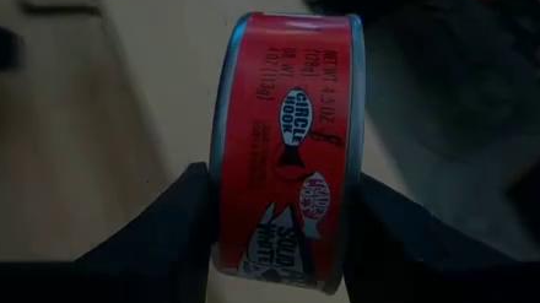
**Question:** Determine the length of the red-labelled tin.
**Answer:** Approximately 67 mm

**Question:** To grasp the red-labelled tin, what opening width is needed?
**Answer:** Approximately 33 mm

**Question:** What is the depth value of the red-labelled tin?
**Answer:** Approximately 89 mm

